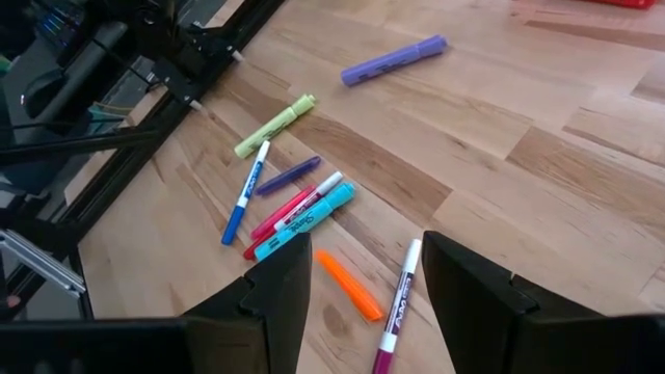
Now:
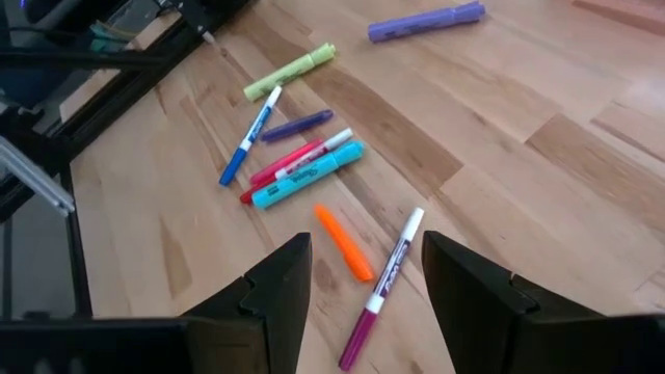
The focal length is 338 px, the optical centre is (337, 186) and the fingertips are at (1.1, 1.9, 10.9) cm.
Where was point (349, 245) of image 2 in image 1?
[354, 286]
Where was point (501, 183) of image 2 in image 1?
[490, 202]
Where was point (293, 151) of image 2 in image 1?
[288, 201]
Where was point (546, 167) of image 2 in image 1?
[529, 180]
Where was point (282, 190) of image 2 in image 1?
[282, 241]
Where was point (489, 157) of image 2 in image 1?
[475, 178]
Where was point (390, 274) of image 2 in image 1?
[398, 310]
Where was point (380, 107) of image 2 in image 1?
[364, 146]
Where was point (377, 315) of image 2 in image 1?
[393, 354]
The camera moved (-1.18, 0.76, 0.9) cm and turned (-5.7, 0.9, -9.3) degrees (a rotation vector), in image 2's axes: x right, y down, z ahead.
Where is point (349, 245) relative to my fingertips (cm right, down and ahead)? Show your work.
Same point in image 1: (354, 286)
Lens distortion: small
Without the rotation = (354, 286) rotated by (5.7, -0.9, 9.3) degrees = (335, 251)
Disparity in x = 335 - 349 = -14 px
Pixels from centre = 335 - 337 = -2 px
Depth = (focal length × move right - pixels from centre × move ahead) / disparity = (338 × (-1.18) - (-2) × 0.9) / (-14) = (-398.84 - (-1.8)) / (-14) = -397.04 / (-14) = 28.4 cm
Right of the camera = (x - centre x) × depth / focal length = (349 - 337) × 28.4 / 338 = 1.0 cm
Down from the camera = (y - centre y) × depth / focal length = (245 - 186) × 28.4 / 338 = 5.0 cm
From the fingertips = (right, down, depth) - fingertips = (1.0, 5.0, 28.4) - (1.1, 1.9, 10.9) = (-0.1, 3.1, 17.5) cm
Is that point where the fingertips would close? no
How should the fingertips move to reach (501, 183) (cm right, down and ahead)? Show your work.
Same point in image 1: (490, 202)
Lens distortion: small
Without the rotation = (490, 202) rotated by (5.7, -0.9, 9.3) degrees = (481, 192)
Disparity in x = 481 - 501 = -20 px
Pixels from centre = 481 - 337 = 144 px
Depth = (focal length × move right - pixels from centre × move ahead) / disparity = (338 × (-1.18) - 144 × 0.9) / (-20) = (-398.84 - 129.6) / (-20) = -528.44 / (-20) = 26.4 cm
Right of the camera = (x - centre x) × depth / focal length = (501 - 337) × 26.4 / 338 = 12.8 cm
Down from the camera = (y - centre y) × depth / focal length = (183 - 186) × 26.4 / 338 = -0.2 cm
From the fingertips = (right, down, depth) - fingertips = (12.8, -0.2, 26.4) - (1.1, 1.9, 10.9) = (11.7, -2.1, 15.5) cm
Is that point where the fingertips would close? no
